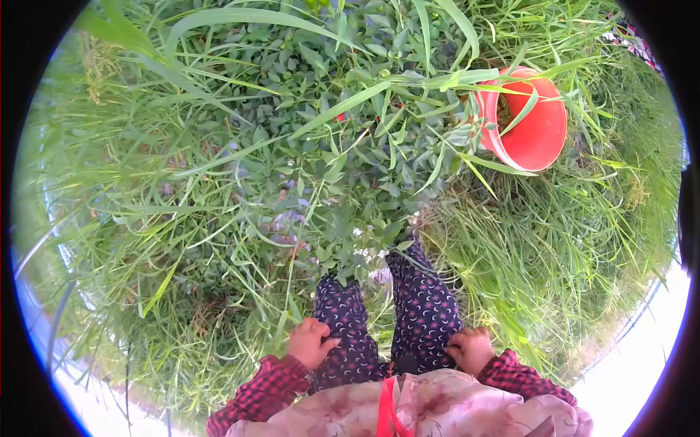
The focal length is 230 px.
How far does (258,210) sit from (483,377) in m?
0.696

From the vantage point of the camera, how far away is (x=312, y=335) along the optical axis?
1.293 feet

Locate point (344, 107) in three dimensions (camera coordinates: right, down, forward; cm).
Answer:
(-1.3, -16.2, 29.5)

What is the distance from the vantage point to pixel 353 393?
0.212 m

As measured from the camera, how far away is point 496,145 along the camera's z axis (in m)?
0.491

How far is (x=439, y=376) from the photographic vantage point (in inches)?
8.52

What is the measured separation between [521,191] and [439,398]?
90.6 cm

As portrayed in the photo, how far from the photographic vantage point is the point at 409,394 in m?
0.185

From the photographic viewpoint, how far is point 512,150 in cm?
70.0

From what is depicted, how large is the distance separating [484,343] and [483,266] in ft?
1.331

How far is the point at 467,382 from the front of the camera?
17.8 cm

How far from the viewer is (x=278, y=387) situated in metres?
0.287

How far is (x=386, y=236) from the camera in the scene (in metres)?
0.514

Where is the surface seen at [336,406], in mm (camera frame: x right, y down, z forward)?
(-19, 212, 189)

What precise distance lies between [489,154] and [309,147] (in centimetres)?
72.9

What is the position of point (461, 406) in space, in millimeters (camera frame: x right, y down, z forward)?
(107, 184, 145)
